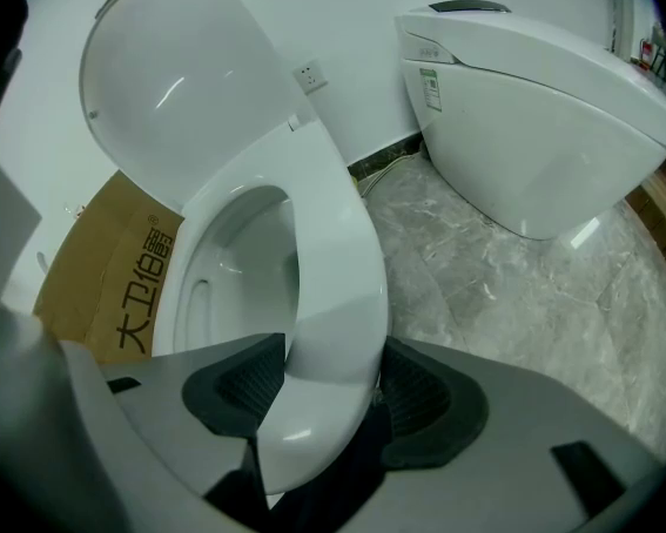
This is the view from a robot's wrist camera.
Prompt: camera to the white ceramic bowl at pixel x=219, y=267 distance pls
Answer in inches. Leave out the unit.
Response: 13.1

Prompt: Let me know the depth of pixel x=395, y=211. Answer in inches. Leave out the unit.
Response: 23.5

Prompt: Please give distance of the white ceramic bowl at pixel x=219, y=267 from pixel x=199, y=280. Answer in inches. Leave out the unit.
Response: 2.1

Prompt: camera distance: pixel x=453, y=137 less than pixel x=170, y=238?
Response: yep

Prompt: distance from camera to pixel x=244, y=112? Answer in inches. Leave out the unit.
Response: 7.9

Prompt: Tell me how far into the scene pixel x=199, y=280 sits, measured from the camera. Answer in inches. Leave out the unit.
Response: 11.3

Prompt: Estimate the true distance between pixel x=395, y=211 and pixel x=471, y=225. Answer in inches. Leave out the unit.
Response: 10.1

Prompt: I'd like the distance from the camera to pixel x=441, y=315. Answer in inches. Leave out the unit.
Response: 16.6

